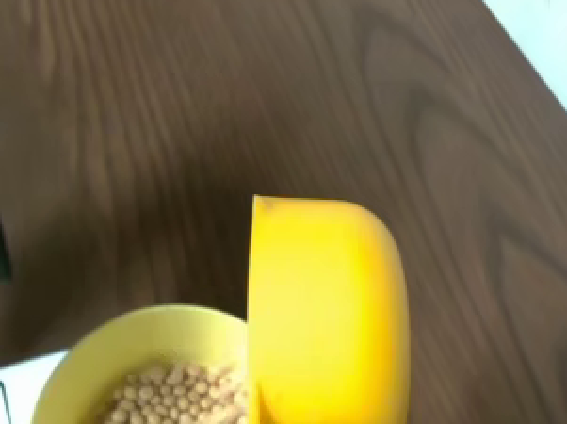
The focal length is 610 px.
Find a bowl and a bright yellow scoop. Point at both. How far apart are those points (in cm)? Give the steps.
Bowl: pixel (172, 332), depth ≈ 28.0 cm
Bright yellow scoop: pixel (326, 313), depth ≈ 11.4 cm
Gap in the image plane ≈ 4.8 cm
Depth gap = 28.0 - 11.4 = 16.6 cm
Total distance = √(gap in the image plane² + depth gap²) = √(4.8² + 16.6²) = 17.3 cm
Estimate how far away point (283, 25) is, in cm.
46.7
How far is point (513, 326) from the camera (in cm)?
37.1
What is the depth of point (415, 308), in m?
0.372
